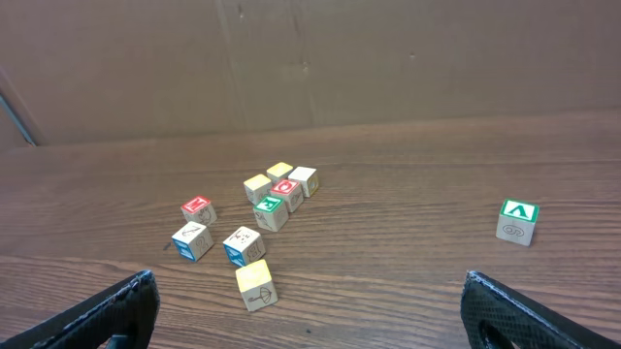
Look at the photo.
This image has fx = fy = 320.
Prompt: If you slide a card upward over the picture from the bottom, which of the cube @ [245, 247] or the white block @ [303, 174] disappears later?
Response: The white block

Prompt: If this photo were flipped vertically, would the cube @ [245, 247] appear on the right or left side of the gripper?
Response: Left

